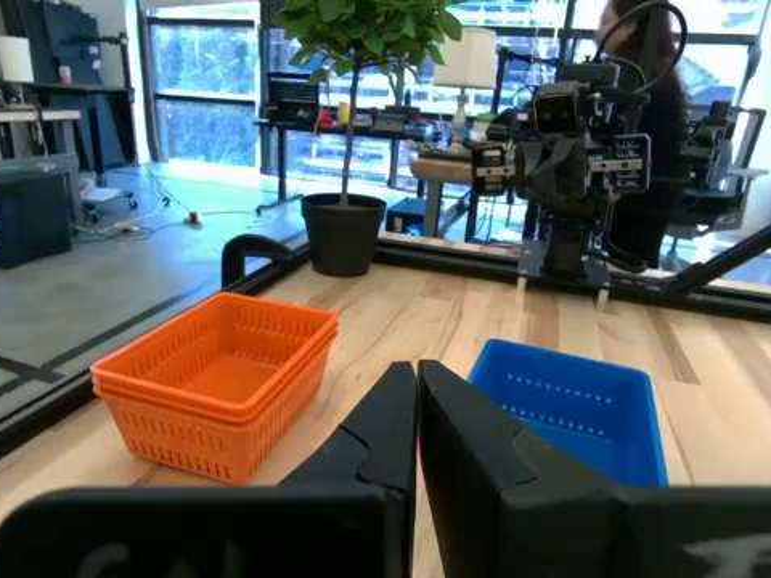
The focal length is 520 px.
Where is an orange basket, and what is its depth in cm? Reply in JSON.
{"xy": [235, 376], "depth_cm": 43.9}
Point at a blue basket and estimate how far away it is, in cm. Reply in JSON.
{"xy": [577, 398], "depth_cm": 37.9}
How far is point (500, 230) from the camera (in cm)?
356.9
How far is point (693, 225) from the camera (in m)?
2.95
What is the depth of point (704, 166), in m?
1.78
